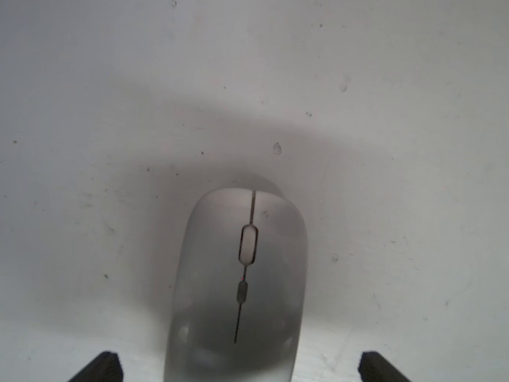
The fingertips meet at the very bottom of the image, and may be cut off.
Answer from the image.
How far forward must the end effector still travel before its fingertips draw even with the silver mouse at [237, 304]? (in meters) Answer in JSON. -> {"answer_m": 0.014}
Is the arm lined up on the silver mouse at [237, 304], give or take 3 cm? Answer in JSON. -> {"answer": true}
